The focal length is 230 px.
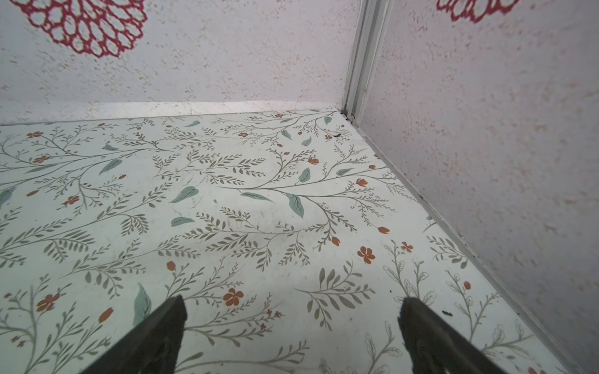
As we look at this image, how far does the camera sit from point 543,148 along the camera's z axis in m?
0.221

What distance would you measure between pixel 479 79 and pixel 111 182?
452 millimetres

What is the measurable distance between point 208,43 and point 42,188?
1.002 feet

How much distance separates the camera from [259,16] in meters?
0.382

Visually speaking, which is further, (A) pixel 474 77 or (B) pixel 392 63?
(B) pixel 392 63

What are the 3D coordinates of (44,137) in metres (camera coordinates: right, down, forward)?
(-0.371, -0.067, 0.317)

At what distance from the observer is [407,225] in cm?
25.6

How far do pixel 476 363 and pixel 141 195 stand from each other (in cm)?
30.0

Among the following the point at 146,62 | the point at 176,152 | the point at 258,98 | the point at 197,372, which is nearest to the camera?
the point at 197,372

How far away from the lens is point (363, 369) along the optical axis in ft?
0.520

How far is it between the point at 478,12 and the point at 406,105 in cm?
13.6

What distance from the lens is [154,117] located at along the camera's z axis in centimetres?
38.4

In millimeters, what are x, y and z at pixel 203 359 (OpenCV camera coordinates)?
(-65, 110, 154)

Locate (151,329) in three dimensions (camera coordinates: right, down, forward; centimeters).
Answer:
(-4.9, 4.4, 7.4)

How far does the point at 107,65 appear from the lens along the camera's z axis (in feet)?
1.204

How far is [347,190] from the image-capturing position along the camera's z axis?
0.289m

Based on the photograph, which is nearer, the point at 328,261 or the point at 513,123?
the point at 328,261

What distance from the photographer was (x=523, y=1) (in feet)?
0.725

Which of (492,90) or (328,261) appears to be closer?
(328,261)

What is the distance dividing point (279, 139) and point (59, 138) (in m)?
0.320

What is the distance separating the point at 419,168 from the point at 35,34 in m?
0.618

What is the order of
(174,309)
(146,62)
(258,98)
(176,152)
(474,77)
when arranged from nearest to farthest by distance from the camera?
(174,309) → (474,77) → (176,152) → (146,62) → (258,98)

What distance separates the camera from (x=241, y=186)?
0.279 m
